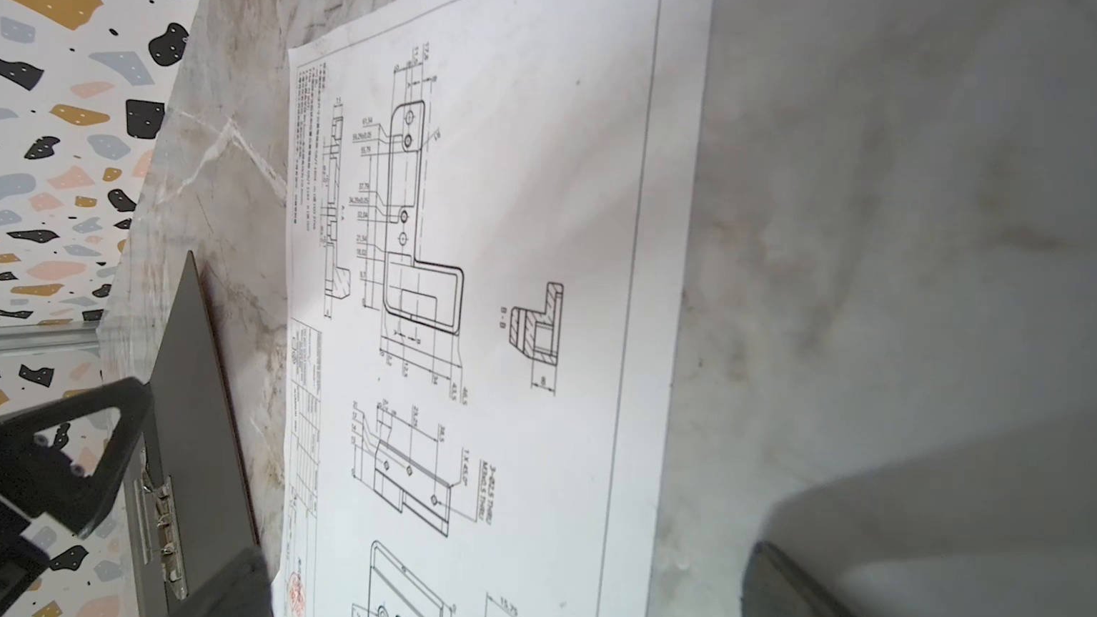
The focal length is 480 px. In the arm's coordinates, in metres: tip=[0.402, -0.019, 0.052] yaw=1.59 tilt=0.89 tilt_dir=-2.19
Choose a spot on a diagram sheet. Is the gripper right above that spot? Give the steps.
Diagram sheet: pixel (497, 111)
Going straight down, the gripper lands at: (604, 512)
Gap right in the picture: about -0.032 m
Gap up in the picture: about 0.102 m
Picture right, in the arm's axes = (cos(yaw), sin(yaw)) = (cos(1.59), sin(1.59)) = (-0.019, 1.000)
Picture up, in the arm's axes = (-sin(yaw), cos(yaw)) = (-1.000, -0.019)
Move = gap right * picture right + gap up * picture up = -0.032 * (-0.019, 1.000) + 0.102 * (-1.000, -0.019) = (-0.101, -0.034) m
Target = tip + move = (0.402, -0.019) + (-0.101, -0.034) = (0.301, -0.053) m
Length of the move = sqrt((-0.101)^2 + (-0.034)^2) = 0.107 m
Lined up (within 0.02 m)? 0.107 >= 0.02, so no
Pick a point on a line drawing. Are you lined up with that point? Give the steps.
Line drawing: pixel (534, 325)
Going straight down, the gripper lands at: (604, 512)
Gap right in the picture: about -0.021 m
Gap up in the picture: about 0.043 m
Picture right, in the arm's axes = (cos(yaw), sin(yaw)) = (cos(1.59), sin(1.59)) = (-0.019, 1.000)
Picture up, in the arm's axes = (-sin(yaw), cos(yaw)) = (-1.000, -0.019)
Move = gap right * picture right + gap up * picture up = -0.021 * (-0.019, 1.000) + 0.043 * (-1.000, -0.019) = (-0.043, -0.022) m
Target = tip + move = (0.402, -0.019) + (-0.043, -0.022) = (0.359, -0.041) m
Length of the move = sqrt((-0.043)^2 + (-0.022)^2) = 0.048 m
Lined up (within 0.02 m)? 0.048 >= 0.02, so no
